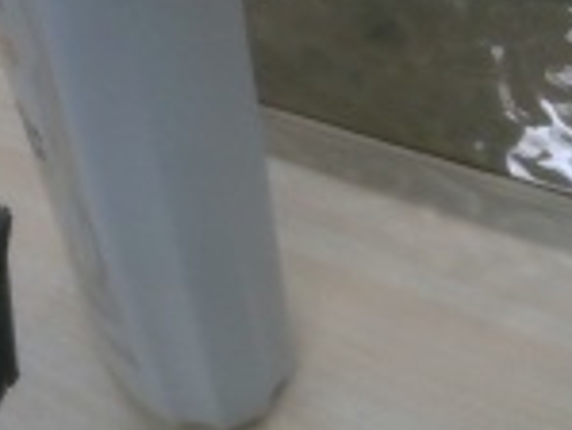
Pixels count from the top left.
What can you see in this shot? A pale grey-blue bottle-like container on a light surface, a dark shiny area at the top right, and part of something black at the left edge.
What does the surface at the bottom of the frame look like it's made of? It looks like pale wood or a wood-effect laminate.
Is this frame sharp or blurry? It's blurry, with soft edges and little fine detail.
Using depth, how far is the lotion bottle at (128, 59) from the spot at (431, 186), in centimetres? Digits only. 17.0
